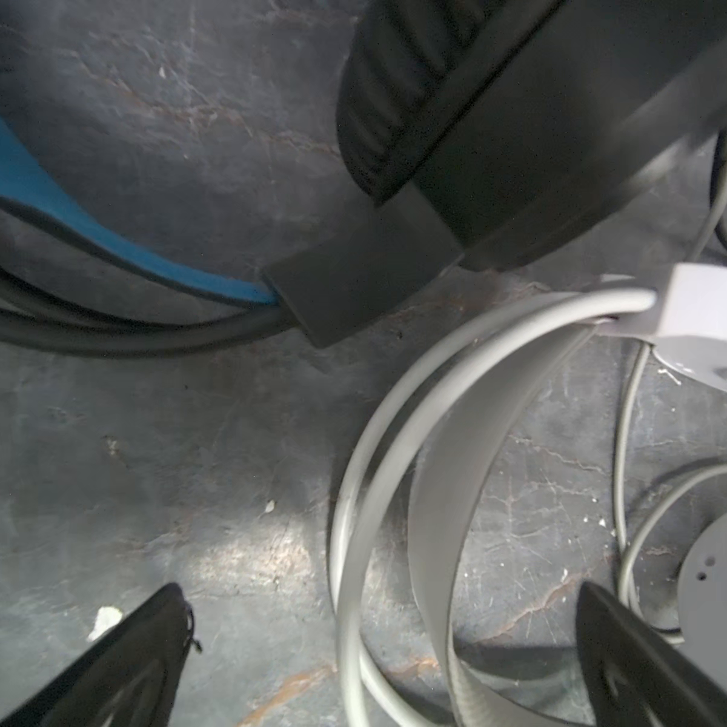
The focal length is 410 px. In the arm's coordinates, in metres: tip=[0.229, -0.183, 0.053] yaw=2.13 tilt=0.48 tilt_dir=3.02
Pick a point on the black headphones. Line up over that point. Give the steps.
Black headphones: pixel (514, 112)
Spot straight below the gripper: (336, 516)
Gap right in the image ~ 0.013 m
Gap up in the image ~ 0.091 m
Image right, in the arm's axes = (cos(yaw), sin(yaw)) = (cos(2.13), sin(2.13)) = (-0.531, 0.848)
Image up, in the arm's axes = (-sin(yaw), cos(yaw)) = (-0.848, -0.531)
Move = gap right * image right + gap up * image up = 0.013 * (-0.531, 0.848) + 0.091 * (-0.848, -0.531) = (-0.084, -0.037) m
New position = tip + move = (0.229, -0.183) + (-0.084, -0.037) = (0.145, -0.220) m
Distance to move = sqrt((-0.084)**2 + (-0.037)**2) = 0.092 m
Lined up to begin with (within 0.02 m)? 0.092 >= 0.02, so no
